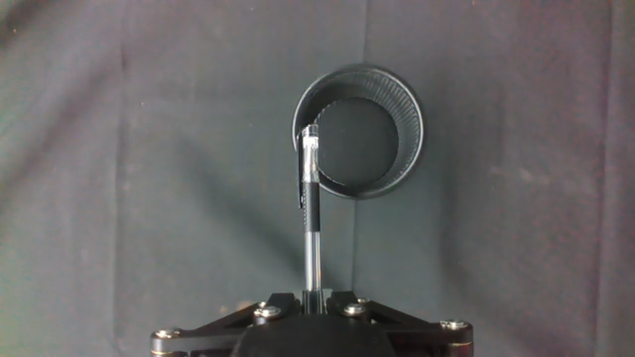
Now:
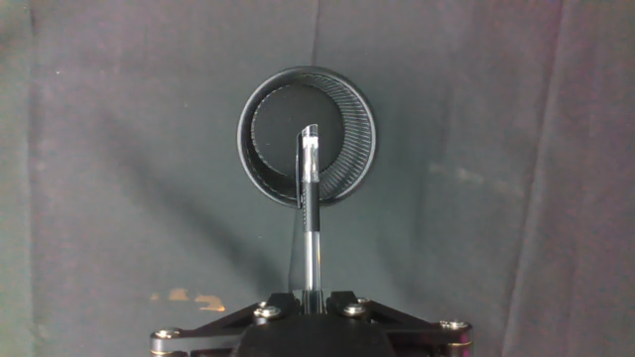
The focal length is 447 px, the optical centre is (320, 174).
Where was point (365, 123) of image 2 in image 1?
[413, 119]
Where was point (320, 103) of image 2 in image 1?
[373, 114]
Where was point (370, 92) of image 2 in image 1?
[421, 100]
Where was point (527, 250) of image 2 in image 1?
[608, 254]
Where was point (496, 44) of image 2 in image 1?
[545, 44]
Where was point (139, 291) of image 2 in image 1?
[210, 302]
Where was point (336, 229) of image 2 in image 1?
[397, 237]
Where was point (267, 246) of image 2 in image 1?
[329, 256]
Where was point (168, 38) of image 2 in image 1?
[233, 67]
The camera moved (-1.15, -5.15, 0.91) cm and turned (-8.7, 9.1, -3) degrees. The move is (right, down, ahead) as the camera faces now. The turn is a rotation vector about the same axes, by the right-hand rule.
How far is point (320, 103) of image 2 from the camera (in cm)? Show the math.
Same point in image 1: (373, 114)
Lens distortion: small
With the camera's turn undone = (373, 114) rotated by (8.7, -9.1, 3) degrees = (307, 45)
Disparity in y = 45 - 103 = -58 px
Pixels from centre = 45 - 174 = -129 px
Depth = (focal length * move down - pixels from centre * move ahead) / disparity = (447 * (-5.15) - (-129) * 0.91) / (-58) = (-2302.05 - (-117.39)) / (-58) = -2184.66 / (-58) = 37.7 cm
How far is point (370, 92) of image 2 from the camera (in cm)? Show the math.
Same point in image 1: (421, 100)
Lens distortion: small
With the camera's turn undone = (421, 100) rotated by (8.7, -9.1, 3) degrees = (356, 34)
Disparity in y = 34 - 92 = -58 px
Pixels from centre = 34 - 174 = -140 px
Depth = (focal length * move down - pixels from centre * move ahead) / disparity = (447 * (-5.15) - (-140) * 0.91) / (-58) = (-2302.05 - (-127.4)) / (-58) = -2174.65 / (-58) = 37.5 cm
